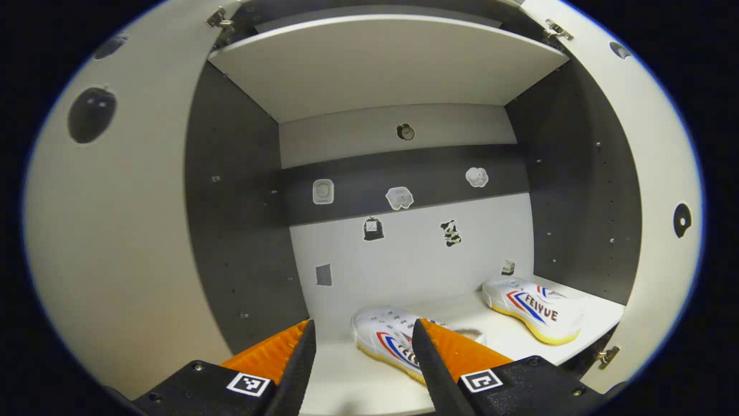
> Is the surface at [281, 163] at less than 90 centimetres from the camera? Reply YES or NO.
YES
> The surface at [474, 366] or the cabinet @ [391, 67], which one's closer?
surface at [474, 366]
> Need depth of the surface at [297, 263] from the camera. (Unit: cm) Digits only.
39.2
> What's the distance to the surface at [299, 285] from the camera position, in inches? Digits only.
14.9
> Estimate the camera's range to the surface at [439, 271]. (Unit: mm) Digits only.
392
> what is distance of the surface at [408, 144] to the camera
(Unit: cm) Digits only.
40.8
